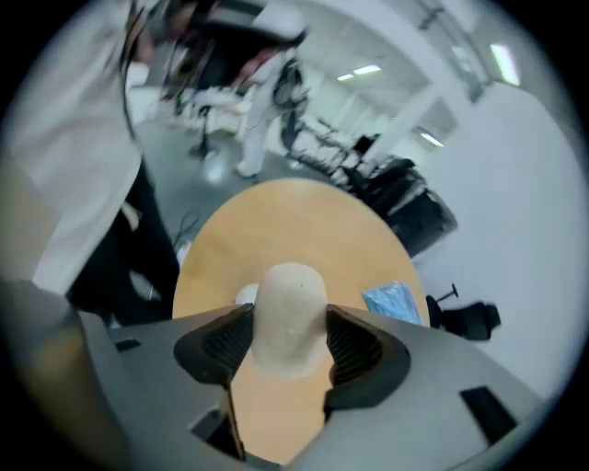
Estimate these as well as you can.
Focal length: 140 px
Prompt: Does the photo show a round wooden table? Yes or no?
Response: yes

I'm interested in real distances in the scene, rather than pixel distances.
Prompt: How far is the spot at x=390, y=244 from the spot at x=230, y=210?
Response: 2.4 ft

